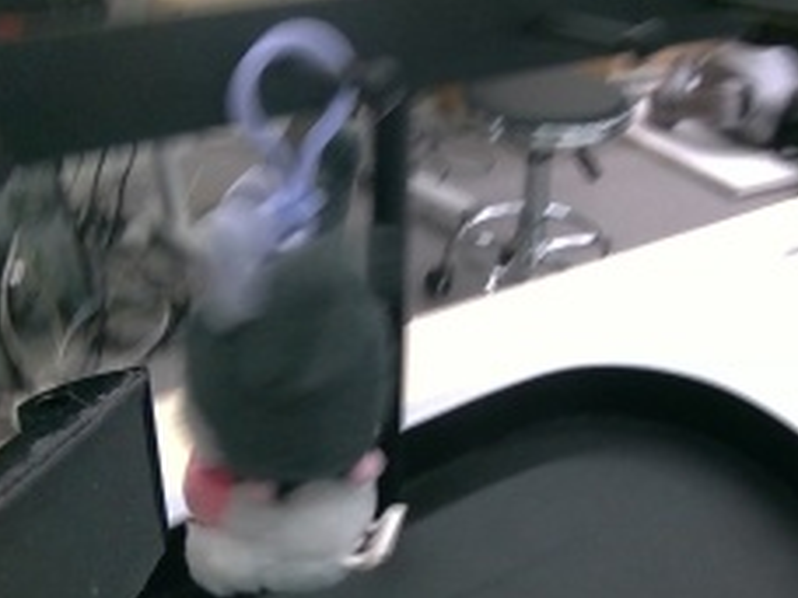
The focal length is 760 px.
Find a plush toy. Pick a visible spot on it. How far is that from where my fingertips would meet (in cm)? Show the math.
Where the fingertips would meet: at (518, 402), depth ≈ 11.2 cm
Plush toy: at (285, 330), depth ≈ 17.3 cm
Ahead = object depth - fingertip depth = 17.3 - 11.2 = 6.1 cm
Right of the fingertips ≈ -4.7 cm
Down from the fingertips ≈ -1.3 cm
Total distance = √(ahead² + right² + down²) = √(6.1² + (-4.7)² + (-1.3)²) = 7.8 cm
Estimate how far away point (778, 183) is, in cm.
216.5
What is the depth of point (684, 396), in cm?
32.6
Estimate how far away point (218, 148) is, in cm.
233.5
